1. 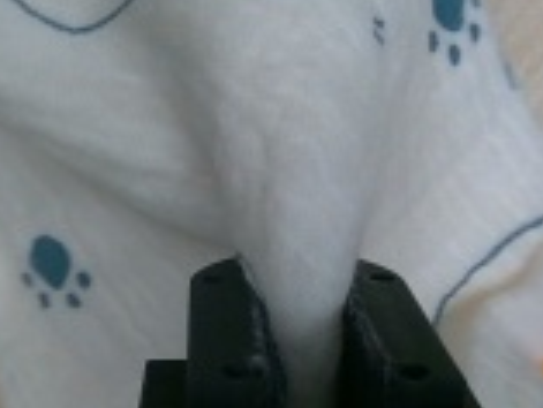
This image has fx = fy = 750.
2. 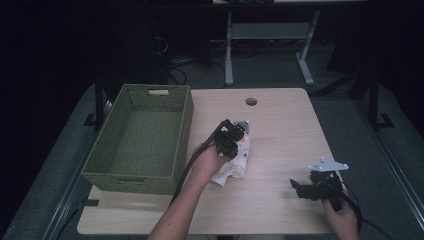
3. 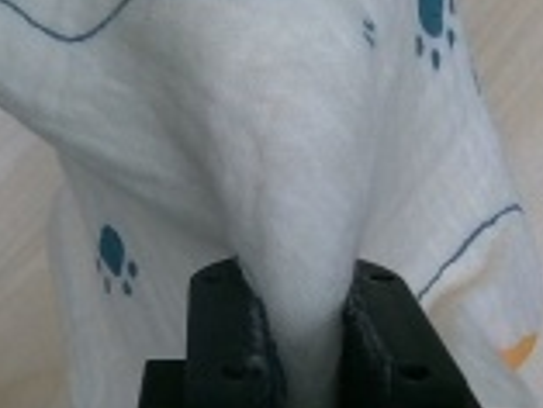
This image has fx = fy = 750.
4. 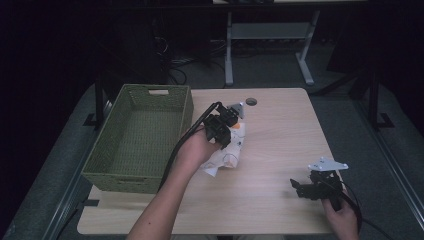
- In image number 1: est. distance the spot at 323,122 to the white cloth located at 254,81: 0.01 m
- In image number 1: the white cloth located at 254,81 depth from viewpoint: 0.09 m
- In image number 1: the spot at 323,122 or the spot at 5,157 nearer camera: the spot at 323,122
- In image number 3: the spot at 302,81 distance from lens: 0.09 m
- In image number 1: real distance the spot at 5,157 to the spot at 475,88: 0.09 m
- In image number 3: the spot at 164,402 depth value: 0.08 m
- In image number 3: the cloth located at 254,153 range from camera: 0.09 m
